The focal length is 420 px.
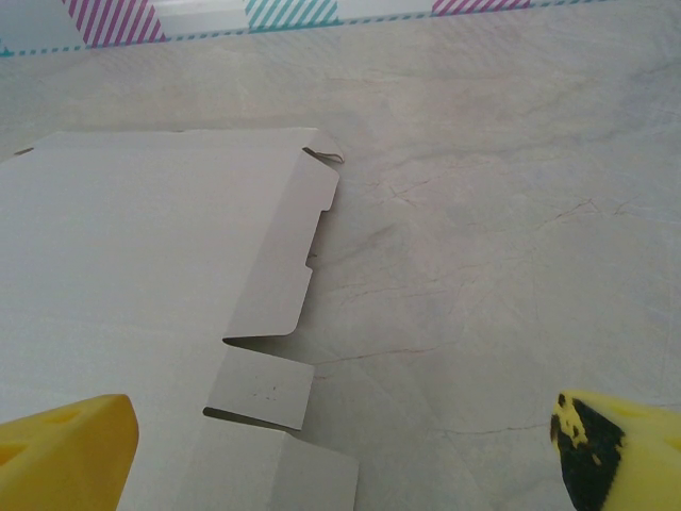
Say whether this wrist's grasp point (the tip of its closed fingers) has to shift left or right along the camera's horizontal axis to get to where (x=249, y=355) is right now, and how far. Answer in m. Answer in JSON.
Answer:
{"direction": "left", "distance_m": 0.034}

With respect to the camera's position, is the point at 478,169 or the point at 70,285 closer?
the point at 70,285

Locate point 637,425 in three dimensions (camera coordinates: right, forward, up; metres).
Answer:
(0.053, 0.072, -0.029)

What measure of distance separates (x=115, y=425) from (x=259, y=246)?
113mm

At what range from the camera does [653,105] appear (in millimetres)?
256

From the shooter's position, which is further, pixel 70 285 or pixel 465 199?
pixel 465 199

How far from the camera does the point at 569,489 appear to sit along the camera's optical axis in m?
0.088

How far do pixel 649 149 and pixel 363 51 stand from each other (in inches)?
8.41

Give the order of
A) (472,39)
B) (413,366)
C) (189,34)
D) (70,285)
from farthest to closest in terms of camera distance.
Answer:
(189,34) > (472,39) > (70,285) > (413,366)

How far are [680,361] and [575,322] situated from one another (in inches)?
1.48

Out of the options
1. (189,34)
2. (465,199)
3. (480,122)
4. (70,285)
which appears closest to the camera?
(70,285)

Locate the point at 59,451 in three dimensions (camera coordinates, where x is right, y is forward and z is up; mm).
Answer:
(-47, 70, -33)

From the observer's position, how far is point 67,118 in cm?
32.0

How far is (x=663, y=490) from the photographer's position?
0.063 metres

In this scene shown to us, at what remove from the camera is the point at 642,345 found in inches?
6.46

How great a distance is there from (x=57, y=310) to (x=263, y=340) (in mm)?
92

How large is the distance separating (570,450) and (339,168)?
0.193 metres

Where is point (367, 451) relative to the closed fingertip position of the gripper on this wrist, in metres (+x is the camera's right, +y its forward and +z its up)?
(0.010, 0.057, -0.035)

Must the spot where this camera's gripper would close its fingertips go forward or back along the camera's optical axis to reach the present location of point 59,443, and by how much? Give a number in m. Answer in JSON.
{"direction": "back", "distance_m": 0.022}

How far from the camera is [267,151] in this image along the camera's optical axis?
0.815 ft

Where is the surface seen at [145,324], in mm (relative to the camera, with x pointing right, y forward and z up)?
(-78, 170, -27)

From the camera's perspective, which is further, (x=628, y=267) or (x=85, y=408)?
(x=628, y=267)

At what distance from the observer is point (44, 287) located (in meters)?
0.194

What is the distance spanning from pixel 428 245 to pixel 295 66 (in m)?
0.208

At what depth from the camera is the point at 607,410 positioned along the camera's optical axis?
7.8 centimetres

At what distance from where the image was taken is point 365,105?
0.288 meters

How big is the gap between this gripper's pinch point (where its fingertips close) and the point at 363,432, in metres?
0.069
